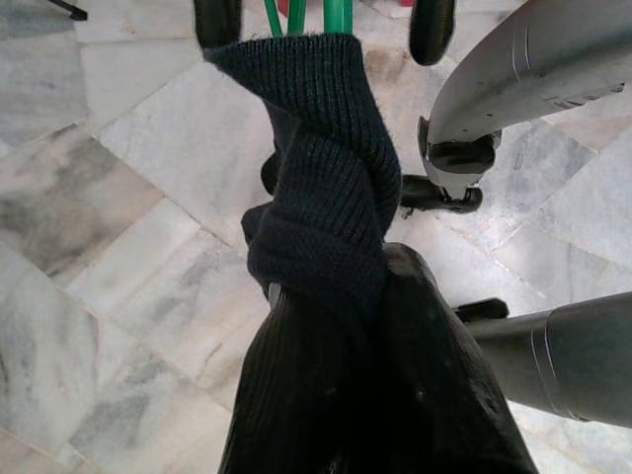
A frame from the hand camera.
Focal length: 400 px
### Distance from camera: which is greater, the spot at column 510, row 282 or the spot at column 345, row 50? Answer in a sentence.
That would be the spot at column 510, row 282.

### From the camera's point of view, is the spot at column 166, row 101 more than 60 centimetres away? Answer yes or no.
yes

### Compute the depth of the spot at column 20, row 403 in camera coordinates. Use cm. Tell me briefly.
81.4 centimetres, roughly.

### please estimate depth for the spot at column 371, row 19
Use cm. Answer in a sentence.
The camera is 84.1 centimetres from the spot at column 371, row 19.

### Please compute the straight-line distance between the spot at column 371, row 19 and the spot at column 88, row 356. Use cm. Tell me briefly.
Somewhere around 91.4 centimetres.

### How much is the distance from the spot at column 510, row 282 to the spot at column 166, row 101, in cm? Tell me briefly.
79.3 centimetres or so.

### Say the depth of the spot at column 95, row 344. Use cm. Answer in a sentence.
Its depth is about 81.0 centimetres.

### How far does the spot at column 20, row 403 sit from the spot at column 345, row 50, in cm? Answer in a sentence.
I'd say 104.2 centimetres.

